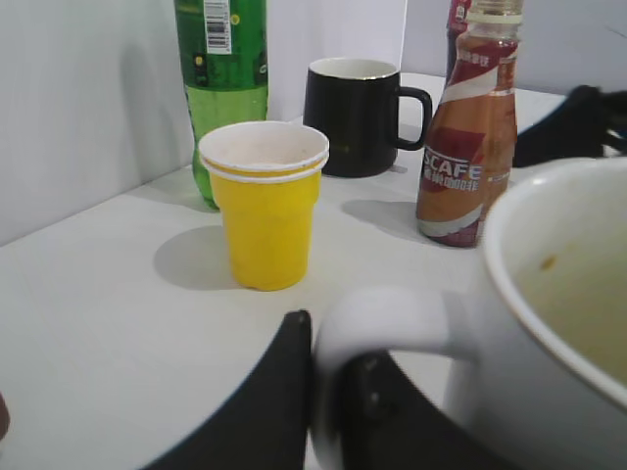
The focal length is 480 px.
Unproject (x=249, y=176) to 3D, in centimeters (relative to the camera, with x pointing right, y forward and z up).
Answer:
(-3.2, 23.9, 2.0)

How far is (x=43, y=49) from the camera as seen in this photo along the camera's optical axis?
0.314 meters

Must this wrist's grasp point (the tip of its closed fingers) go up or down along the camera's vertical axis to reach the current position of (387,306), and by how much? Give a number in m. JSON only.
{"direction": "up", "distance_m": 0.018}

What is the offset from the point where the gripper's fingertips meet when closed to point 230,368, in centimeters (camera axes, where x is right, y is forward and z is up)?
(-4.3, 11.2, -3.7)

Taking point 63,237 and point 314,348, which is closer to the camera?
point 314,348

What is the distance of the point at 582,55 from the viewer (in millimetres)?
670

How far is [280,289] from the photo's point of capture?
0.932 feet

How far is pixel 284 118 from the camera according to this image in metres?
0.554

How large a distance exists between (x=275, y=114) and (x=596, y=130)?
318 millimetres

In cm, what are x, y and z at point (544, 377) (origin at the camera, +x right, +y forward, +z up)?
(3.3, 7.0, -2.3)

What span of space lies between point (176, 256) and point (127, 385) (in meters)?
0.105

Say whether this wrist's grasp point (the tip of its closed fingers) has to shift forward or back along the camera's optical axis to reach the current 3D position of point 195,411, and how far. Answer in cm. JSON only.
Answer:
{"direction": "forward", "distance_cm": 9.1}

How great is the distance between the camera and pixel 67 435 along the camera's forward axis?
0.200 metres

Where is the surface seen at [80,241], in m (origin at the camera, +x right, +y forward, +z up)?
(-0.157, 0.327, -0.016)

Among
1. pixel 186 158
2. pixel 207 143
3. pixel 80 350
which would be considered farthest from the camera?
pixel 186 158

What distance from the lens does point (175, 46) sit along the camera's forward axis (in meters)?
0.395

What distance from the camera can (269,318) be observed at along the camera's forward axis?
0.862 ft

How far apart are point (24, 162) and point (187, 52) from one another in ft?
0.432

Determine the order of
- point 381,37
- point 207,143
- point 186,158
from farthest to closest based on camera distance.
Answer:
1. point 381,37
2. point 186,158
3. point 207,143

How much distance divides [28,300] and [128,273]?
0.176 feet

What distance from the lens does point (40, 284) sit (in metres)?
0.287

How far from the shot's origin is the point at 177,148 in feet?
1.404

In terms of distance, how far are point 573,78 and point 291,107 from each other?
41.9cm

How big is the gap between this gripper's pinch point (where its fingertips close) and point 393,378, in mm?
36

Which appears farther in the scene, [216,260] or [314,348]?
[216,260]

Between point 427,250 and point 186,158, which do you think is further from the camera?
point 186,158

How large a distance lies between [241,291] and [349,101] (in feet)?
0.632
